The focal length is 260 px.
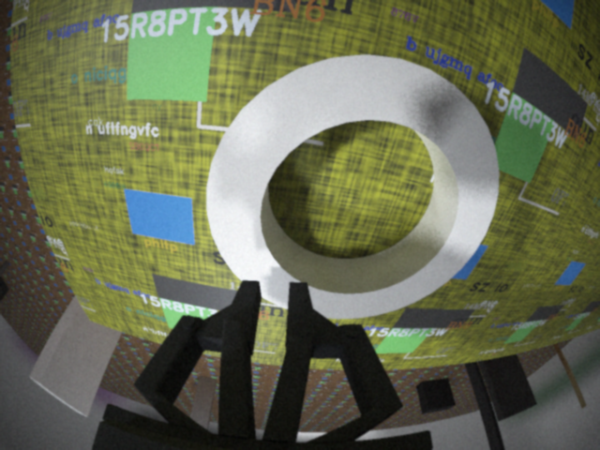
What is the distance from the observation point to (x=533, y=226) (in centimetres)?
12.2

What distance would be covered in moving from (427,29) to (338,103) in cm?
5.3

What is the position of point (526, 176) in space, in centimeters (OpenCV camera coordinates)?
(12.2, -2.6, 10.4)

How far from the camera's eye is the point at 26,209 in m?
1.014

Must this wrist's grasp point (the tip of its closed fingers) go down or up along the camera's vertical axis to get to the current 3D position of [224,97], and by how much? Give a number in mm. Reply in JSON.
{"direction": "up", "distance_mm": 73}

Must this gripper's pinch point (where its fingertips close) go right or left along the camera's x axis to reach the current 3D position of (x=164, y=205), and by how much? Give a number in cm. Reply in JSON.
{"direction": "left", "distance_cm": 5.7}

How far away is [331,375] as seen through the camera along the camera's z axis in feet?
6.179

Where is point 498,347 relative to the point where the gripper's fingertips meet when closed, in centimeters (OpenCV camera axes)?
(23.0, 11.2, 11.7)

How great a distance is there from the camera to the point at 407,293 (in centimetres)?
11.6

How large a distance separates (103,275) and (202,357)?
1991 mm

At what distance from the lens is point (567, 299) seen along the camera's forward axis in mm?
176

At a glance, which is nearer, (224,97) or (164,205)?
(224,97)

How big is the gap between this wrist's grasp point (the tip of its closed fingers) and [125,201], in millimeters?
92

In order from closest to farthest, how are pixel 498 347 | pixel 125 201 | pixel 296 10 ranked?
pixel 296 10
pixel 125 201
pixel 498 347

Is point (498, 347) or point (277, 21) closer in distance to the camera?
point (277, 21)

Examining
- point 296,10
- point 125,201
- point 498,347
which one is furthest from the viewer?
point 498,347

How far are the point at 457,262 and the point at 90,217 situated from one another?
0.649 feet

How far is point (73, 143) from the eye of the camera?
0.317 feet

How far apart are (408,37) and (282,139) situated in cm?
6.3

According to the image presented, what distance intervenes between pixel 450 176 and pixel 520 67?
69 mm

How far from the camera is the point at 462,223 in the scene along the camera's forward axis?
0.306 ft

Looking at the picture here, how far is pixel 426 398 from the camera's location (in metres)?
1.925

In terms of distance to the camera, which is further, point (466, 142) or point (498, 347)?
point (498, 347)

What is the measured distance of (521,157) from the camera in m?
0.099

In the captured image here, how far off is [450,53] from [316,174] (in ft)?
0.252

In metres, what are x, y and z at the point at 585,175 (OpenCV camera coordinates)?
(0.189, -0.033, 0.099)

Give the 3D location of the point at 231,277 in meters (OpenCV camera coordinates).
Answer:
(-0.039, 0.029, 0.144)
